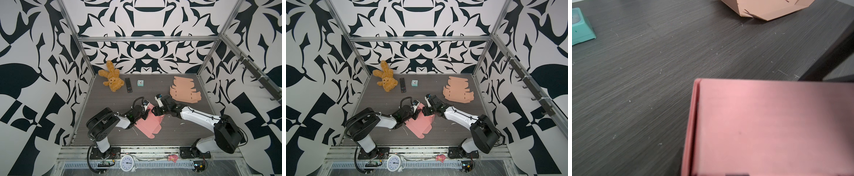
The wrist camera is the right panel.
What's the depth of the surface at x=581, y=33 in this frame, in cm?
approximately 19.2 centimeters
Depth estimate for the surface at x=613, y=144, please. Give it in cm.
approximately 12.9 centimeters
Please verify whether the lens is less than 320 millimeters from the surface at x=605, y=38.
yes
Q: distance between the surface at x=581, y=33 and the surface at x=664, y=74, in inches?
approximately 6.6 inches
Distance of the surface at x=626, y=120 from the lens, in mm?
approximately 143 millimeters
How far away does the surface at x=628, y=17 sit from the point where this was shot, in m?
approximately 0.255 meters
